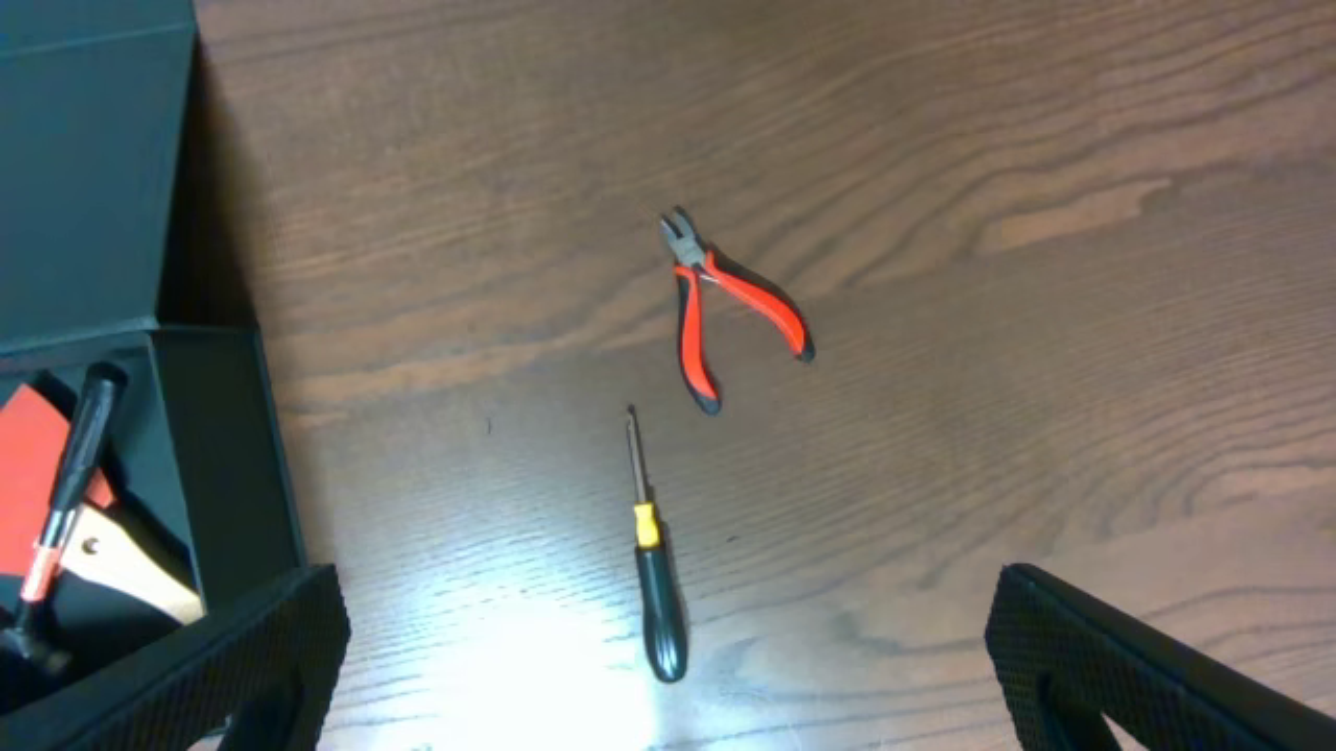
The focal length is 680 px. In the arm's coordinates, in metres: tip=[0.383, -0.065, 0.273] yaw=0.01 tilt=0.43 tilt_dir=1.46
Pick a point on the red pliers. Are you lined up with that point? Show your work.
Red pliers: at (702, 263)
Spot straight below the gripper: (636, 435)
Offset right in the image ≈ 0.034 m
Offset up in the image ≈ 0.094 m
Image right, in the arm's axes = (cos(yaw), sin(yaw)) = (cos(0.01), sin(0.01)) = (1.000, 0.010)
Image up, in the arm's axes = (-sin(yaw), cos(yaw)) = (-0.010, 1.000)
Move = offset right × image right + offset up × image up = 0.034 × (1.000, 0.010) + 0.094 × (-0.010, 1.000) = (0.033, 0.094) m
Goal = tip + move = (0.383, -0.065) + (0.033, 0.094) = (0.416, 0.029) m
Distance to move = √(0.033² + 0.094²) = 0.100 m
Lined up (within 0.02 m)? 0.100 ≥ 0.02, so no
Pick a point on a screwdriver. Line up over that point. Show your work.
Screwdriver: at (664, 624)
Spot straight below the gripper: (636, 435)
Offset right in the image ≈ 0.015 m
Offset up in the image ≈ -0.102 m
Image right, in the arm's axes = (cos(yaw), sin(yaw)) = (cos(0.01), sin(0.01)) = (1.000, 0.010)
Image up, in the arm's axes = (-sin(yaw), cos(yaw)) = (-0.010, 1.000)
Move = offset right × image right + offset up × image up = 0.015 × (1.000, 0.010) + (-0.102) × (-0.010, 1.000) = (0.016, -0.102) m
Goal = tip + move = (0.383, -0.065) + (0.016, -0.102) = (0.399, -0.167) m
Distance to move = √(0.016² + (-0.102)²) = 0.103 m
Lined up already (within 0.02 m)? 0.103 ≥ 0.02, so no
